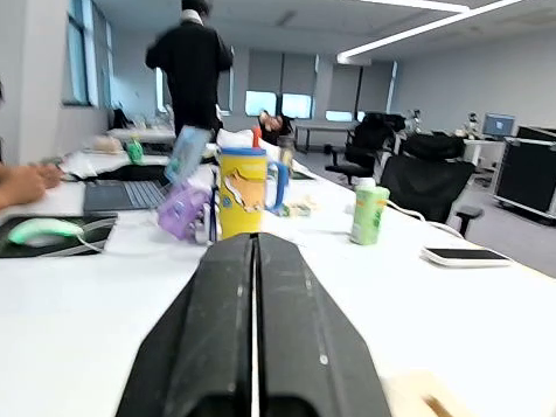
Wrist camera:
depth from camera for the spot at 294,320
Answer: approx. 6.2 centimetres
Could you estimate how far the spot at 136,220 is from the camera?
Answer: approx. 73.3 centimetres
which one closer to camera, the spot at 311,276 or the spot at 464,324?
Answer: the spot at 311,276
